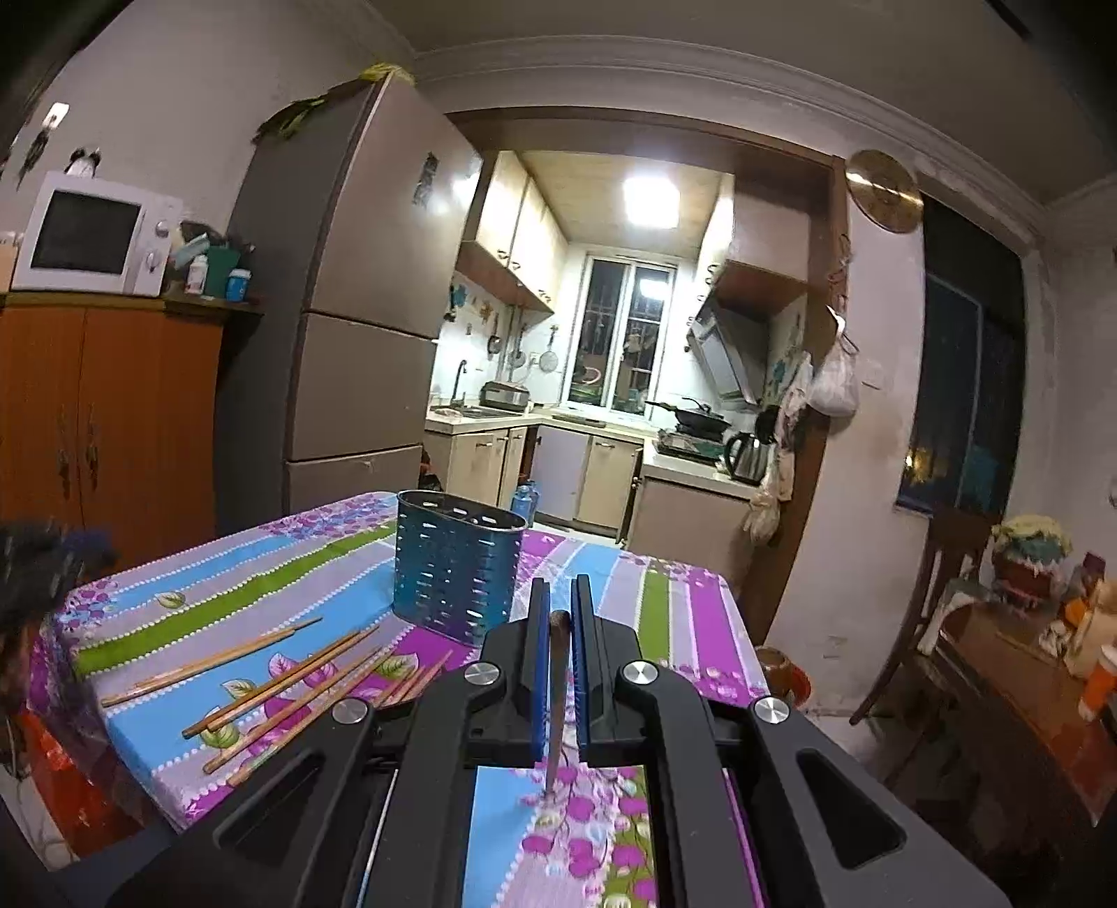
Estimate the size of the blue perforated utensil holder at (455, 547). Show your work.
Actual size ≈ 15.7 cm
Edge pixels: (439, 632), (464, 499)
Apparent size = √((464 − 439)² + (632 − 499)²) = 135 px
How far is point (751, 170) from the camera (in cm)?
128.0
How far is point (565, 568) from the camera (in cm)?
70.1
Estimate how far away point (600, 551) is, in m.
0.821
